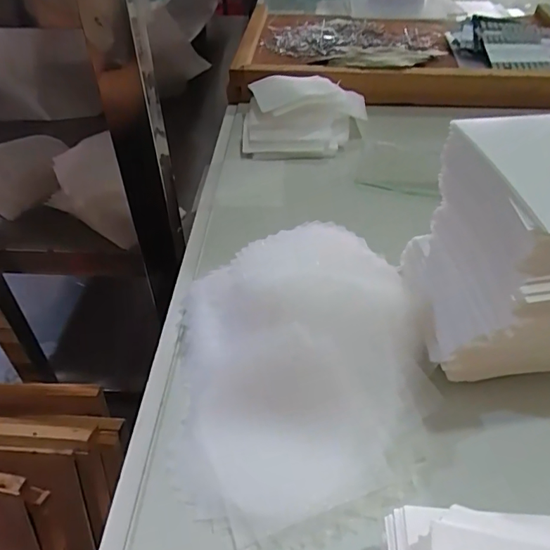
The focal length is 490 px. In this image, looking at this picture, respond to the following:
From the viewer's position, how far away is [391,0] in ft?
2.993

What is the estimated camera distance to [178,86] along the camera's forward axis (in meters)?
0.813

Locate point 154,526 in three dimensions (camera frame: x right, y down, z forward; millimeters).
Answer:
(-64, 134, 260)

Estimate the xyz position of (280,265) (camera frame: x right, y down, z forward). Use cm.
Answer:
(0.4, -0.6, 31.6)

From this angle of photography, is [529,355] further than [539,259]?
Yes

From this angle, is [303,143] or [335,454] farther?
[303,143]

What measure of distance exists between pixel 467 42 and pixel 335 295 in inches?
20.08

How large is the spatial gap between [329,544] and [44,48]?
2.226 feet

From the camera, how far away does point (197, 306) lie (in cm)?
34.3

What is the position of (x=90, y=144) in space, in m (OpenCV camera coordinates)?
(-0.211, -0.149, 0.555)

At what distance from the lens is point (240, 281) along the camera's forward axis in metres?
0.326

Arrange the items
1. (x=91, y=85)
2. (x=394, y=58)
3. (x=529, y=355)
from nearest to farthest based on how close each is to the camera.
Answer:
(x=529, y=355)
(x=394, y=58)
(x=91, y=85)

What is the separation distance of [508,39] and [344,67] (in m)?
0.221

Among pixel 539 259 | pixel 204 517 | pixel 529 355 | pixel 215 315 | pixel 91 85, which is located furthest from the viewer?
pixel 91 85

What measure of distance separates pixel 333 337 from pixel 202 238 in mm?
200

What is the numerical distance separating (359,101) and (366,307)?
344 mm

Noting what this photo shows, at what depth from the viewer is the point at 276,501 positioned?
0.851ft

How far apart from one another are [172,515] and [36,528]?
1.431 ft

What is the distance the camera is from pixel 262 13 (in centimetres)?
76.4

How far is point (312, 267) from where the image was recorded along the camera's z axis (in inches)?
12.11

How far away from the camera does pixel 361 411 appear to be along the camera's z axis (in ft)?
0.923

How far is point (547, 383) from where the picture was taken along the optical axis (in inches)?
12.42

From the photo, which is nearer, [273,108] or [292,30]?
[273,108]
